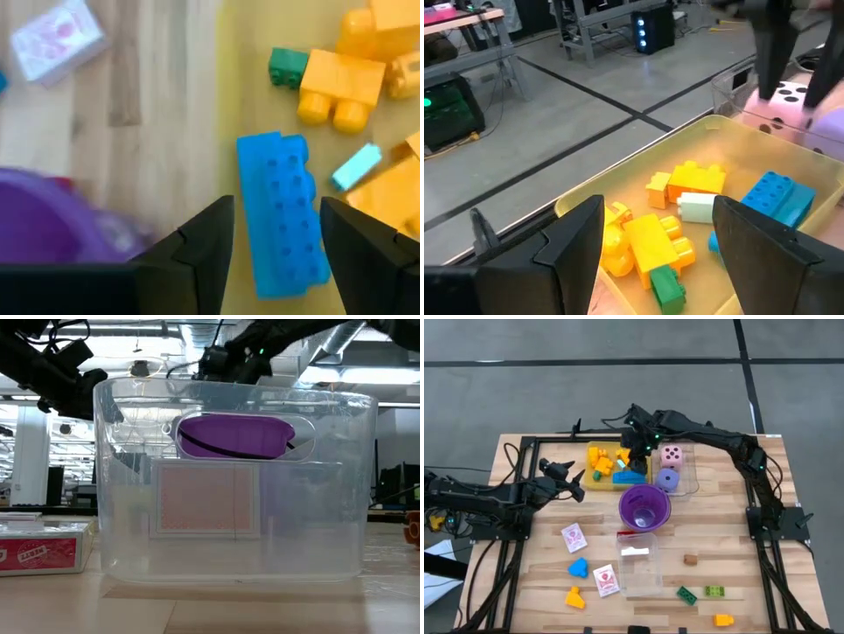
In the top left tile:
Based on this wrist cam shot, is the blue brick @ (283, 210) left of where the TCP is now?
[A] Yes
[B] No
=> B
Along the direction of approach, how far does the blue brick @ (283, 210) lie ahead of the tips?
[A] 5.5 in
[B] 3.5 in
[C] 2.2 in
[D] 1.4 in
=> B
